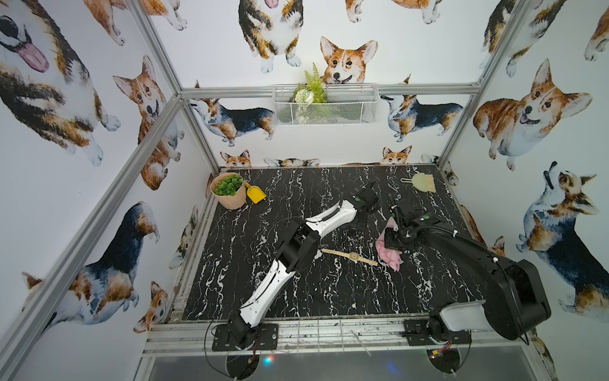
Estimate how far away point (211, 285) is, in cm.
86.3
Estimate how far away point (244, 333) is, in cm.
64.5
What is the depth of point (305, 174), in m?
1.216
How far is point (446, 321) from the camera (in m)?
0.639
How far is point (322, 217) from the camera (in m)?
0.661
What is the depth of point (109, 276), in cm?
61.6
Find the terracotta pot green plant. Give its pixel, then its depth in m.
(230, 188), 0.967 m
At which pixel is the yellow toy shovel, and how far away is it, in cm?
(254, 192), 112.0 cm
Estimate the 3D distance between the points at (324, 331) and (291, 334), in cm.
10.6
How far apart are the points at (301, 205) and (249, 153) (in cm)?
39.7
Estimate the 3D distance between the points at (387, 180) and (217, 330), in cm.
93.0
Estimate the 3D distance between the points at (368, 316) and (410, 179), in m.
0.677
